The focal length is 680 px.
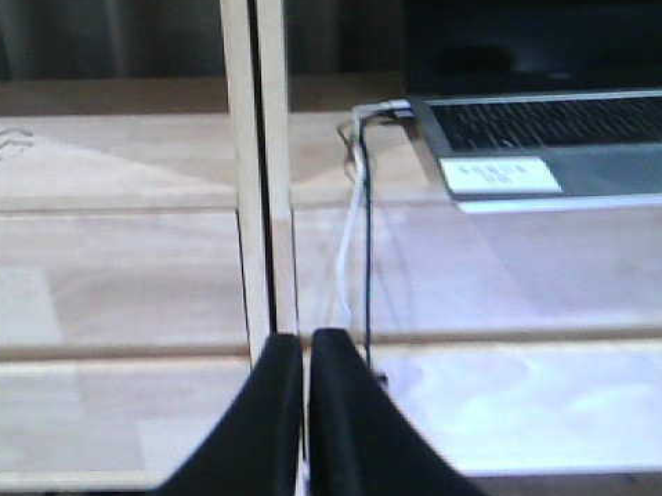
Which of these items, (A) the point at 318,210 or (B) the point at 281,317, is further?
(B) the point at 281,317

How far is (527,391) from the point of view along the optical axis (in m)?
0.656

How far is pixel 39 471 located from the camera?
687 millimetres

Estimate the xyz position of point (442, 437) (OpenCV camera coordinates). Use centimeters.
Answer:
(10.8, 18.2, 68.0)

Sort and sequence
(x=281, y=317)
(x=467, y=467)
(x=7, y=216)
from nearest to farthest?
(x=7, y=216) < (x=281, y=317) < (x=467, y=467)

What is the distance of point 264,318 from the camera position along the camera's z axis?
599mm

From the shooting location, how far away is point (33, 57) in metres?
0.839

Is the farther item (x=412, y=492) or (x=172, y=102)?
(x=172, y=102)

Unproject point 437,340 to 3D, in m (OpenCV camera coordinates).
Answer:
(0.096, 0.083, 0.628)

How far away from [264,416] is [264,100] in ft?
1.432

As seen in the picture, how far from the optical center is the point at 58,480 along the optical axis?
2.277 ft

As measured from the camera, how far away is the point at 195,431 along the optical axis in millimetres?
664

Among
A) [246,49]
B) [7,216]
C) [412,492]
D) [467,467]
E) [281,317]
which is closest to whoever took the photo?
[412,492]

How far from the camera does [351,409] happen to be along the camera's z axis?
0.090 metres

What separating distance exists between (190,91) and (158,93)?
35 mm

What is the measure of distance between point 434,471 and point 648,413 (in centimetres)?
67.8

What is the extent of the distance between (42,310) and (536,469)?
1.623ft

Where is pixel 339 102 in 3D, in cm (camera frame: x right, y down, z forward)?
(0.9, -15.2, 71.0)

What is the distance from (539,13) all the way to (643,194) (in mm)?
262

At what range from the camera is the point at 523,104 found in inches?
25.57

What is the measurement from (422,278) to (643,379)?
239 mm

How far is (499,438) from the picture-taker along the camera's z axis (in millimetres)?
684

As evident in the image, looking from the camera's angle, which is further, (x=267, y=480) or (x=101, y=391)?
(x=101, y=391)
